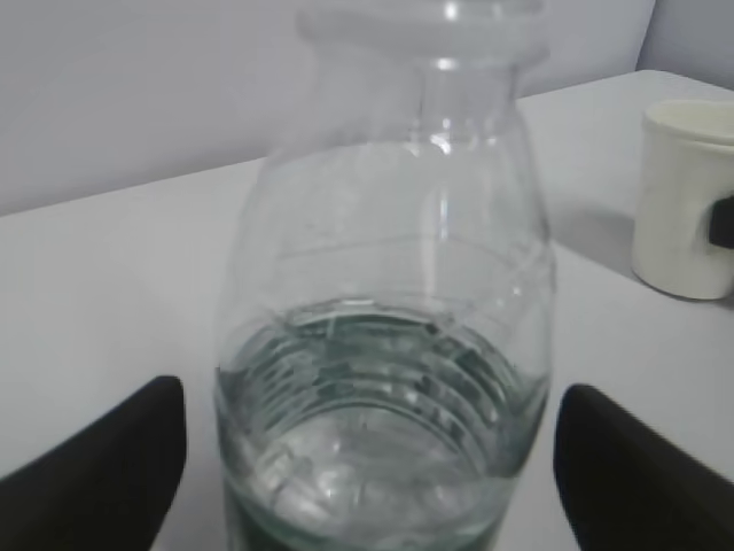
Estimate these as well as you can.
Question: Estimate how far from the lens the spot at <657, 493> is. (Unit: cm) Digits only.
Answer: 8.3

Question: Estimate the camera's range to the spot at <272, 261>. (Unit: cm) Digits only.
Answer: 30.5

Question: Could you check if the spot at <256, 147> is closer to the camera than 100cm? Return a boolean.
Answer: True

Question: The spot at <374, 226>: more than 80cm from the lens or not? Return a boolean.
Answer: False

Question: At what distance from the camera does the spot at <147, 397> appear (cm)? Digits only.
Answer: 10.3

